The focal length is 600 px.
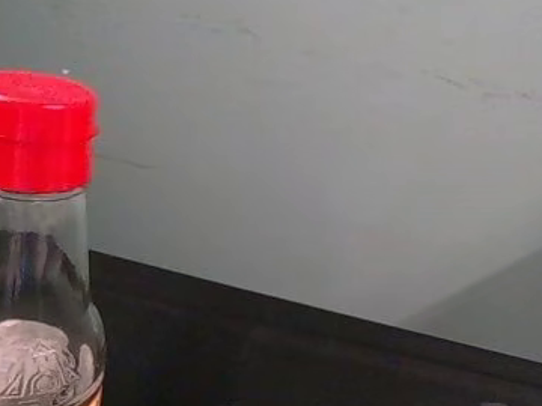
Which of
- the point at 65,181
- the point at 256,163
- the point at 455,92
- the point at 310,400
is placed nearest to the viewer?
the point at 65,181

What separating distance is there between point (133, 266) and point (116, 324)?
0.07 m

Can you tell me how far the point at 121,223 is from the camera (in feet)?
2.50

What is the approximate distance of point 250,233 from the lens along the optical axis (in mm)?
741

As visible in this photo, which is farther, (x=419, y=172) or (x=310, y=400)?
(x=419, y=172)

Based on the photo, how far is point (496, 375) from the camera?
0.38 metres

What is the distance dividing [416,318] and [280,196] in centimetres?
23.7

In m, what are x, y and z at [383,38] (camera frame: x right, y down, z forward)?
(0.121, -0.177, 0.629)

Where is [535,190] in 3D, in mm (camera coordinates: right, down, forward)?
(306, -15, 664)

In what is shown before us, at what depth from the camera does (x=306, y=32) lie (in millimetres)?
640

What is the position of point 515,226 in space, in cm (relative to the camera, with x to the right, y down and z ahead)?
(29.1, 2.8, 68.3)

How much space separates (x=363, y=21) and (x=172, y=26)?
0.21m

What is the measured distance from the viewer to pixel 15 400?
0.17m

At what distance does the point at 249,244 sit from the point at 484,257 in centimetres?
29.0

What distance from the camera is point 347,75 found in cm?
65.0

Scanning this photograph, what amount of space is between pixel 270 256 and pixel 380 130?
0.21 metres

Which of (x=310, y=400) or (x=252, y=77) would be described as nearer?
(x=310, y=400)

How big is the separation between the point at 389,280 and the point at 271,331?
0.39m

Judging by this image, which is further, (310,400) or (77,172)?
(310,400)

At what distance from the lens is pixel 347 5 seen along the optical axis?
62.3 centimetres

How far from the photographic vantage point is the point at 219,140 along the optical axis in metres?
0.70

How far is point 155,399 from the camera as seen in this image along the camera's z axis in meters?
0.31

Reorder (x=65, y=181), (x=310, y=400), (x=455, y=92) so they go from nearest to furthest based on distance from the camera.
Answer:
(x=65, y=181), (x=310, y=400), (x=455, y=92)
